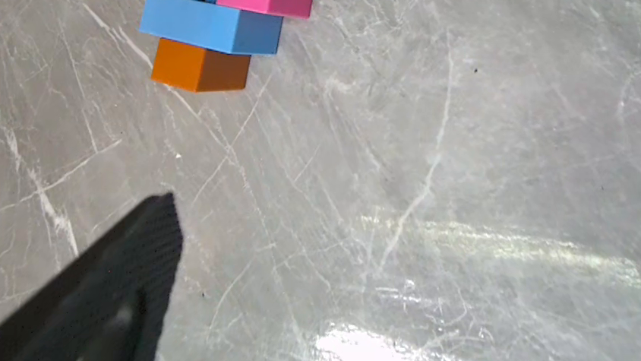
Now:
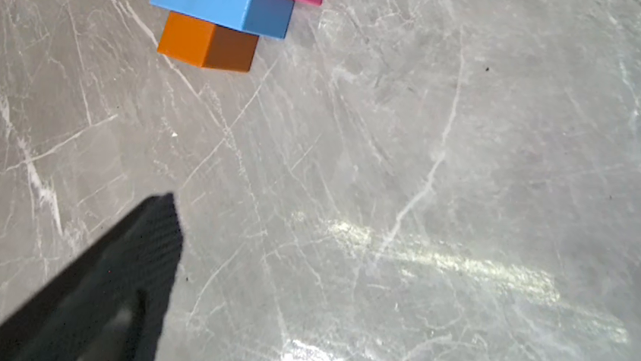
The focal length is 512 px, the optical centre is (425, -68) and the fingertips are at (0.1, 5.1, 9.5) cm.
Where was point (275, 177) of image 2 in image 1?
[278, 190]
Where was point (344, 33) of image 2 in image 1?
[334, 45]
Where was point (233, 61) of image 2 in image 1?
[227, 83]
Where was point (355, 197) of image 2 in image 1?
[357, 205]
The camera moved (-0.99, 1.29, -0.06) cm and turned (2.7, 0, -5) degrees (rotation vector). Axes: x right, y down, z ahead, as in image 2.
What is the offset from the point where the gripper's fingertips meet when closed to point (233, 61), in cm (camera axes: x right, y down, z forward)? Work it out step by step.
Match in image 1: (227, 83)
Lens distortion: small, but non-square pixels can throw off triangulation
Depth ≈ 25.1 cm
Right of the camera ≈ -9.4 cm
Down from the camera ≈ 5.9 cm
From the fingertips = (right, down, depth) − fingertips = (-9.4, 5.9, 25.1) − (0.1, 5.1, 9.5) = (-9.5, 0.8, 15.6) cm
If I closed now, would that point be between the fingertips? no
